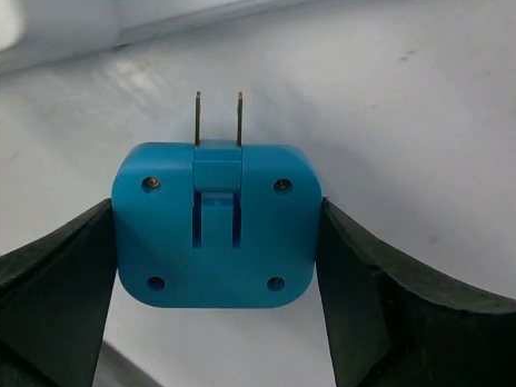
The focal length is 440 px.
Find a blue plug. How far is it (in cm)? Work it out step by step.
Pixel: (217, 218)
Edges: (112, 200), (320, 200)
Apparent size = 320 - 112 = 208 px
True size ≈ 6.3 cm
Depth = focal length × true size / apparent size = 440 × 6.3 / 208 = 13.3 cm
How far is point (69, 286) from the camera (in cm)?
10.0
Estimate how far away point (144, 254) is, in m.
0.138
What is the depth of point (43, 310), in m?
0.087
